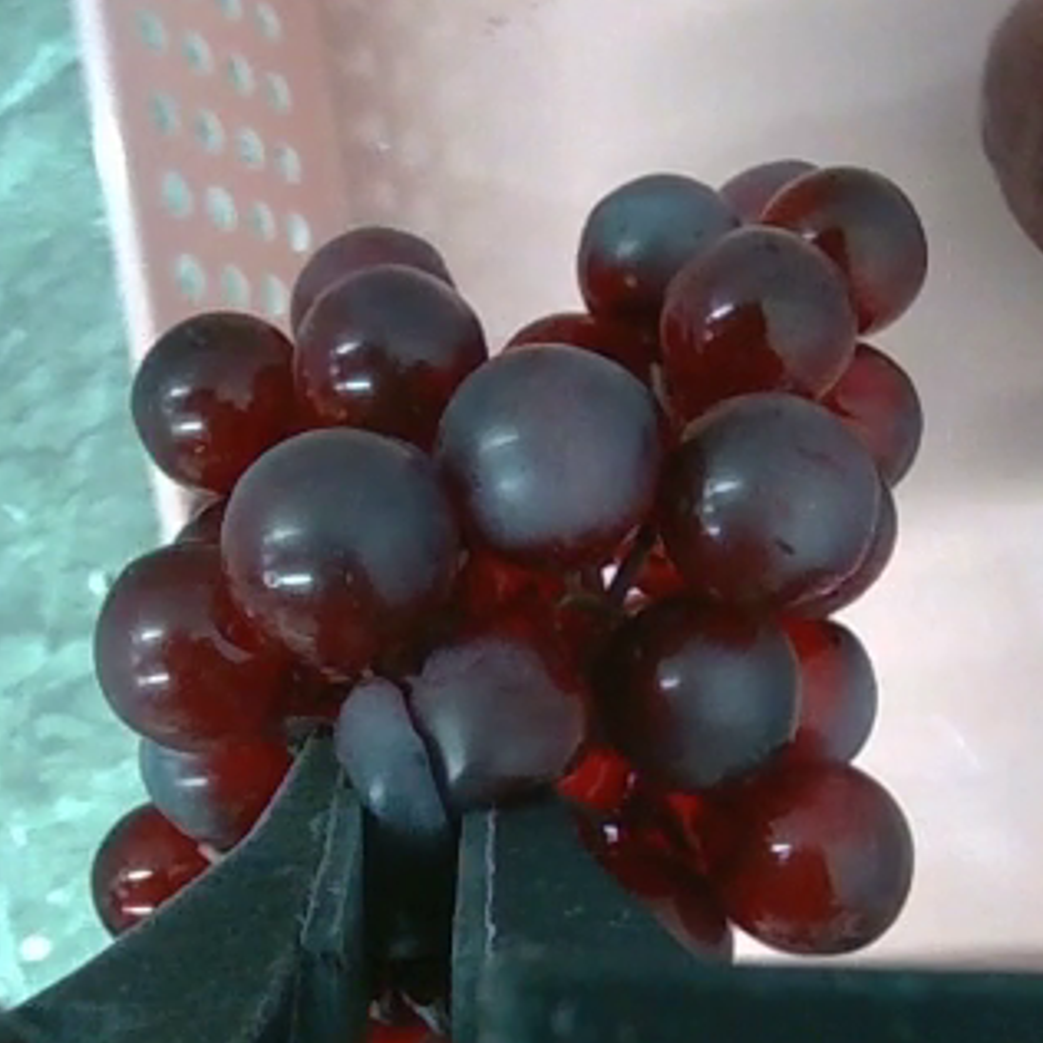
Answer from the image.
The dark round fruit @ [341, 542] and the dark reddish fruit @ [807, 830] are 4.9 cm apart.
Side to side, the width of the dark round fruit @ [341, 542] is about 2.0 cm.
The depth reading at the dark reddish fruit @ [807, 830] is 12.9 cm.
